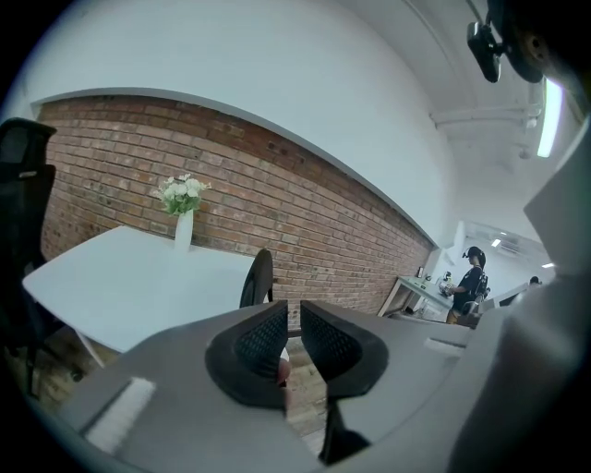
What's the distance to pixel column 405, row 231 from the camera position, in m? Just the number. 1.385
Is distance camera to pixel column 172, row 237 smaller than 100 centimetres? Yes.
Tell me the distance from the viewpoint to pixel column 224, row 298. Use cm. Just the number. 39.3
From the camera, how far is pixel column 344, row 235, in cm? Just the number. 100.6
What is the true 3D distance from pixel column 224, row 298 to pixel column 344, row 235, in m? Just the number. 0.873
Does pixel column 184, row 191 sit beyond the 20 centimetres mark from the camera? Yes.
